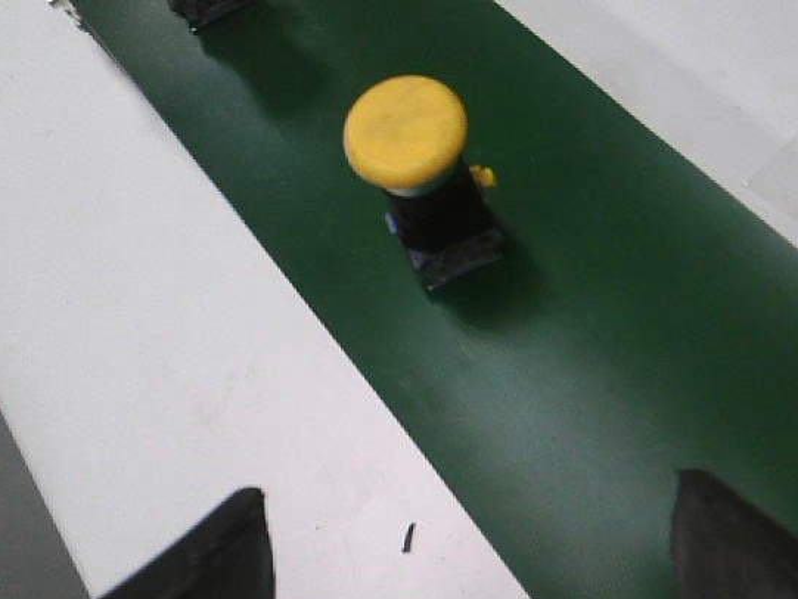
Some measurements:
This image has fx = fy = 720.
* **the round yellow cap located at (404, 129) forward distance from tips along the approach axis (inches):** 4
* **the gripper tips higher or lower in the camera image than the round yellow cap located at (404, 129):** lower
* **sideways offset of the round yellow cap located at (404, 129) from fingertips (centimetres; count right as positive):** -2
